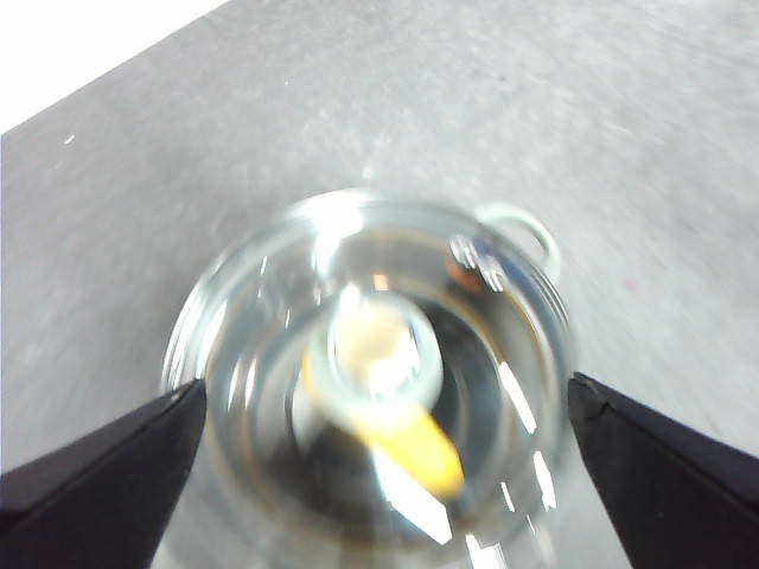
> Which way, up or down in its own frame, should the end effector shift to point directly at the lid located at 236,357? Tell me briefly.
It's down in the gripper's frame.
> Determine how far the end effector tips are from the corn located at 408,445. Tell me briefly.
It measures 9.1 inches.
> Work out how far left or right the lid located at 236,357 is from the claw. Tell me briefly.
Roughly 4.0 inches to the left.
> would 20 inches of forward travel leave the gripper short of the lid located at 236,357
No.
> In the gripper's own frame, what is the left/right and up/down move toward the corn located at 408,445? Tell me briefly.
Move 0.5 inches to the right and 5.8 inches down.
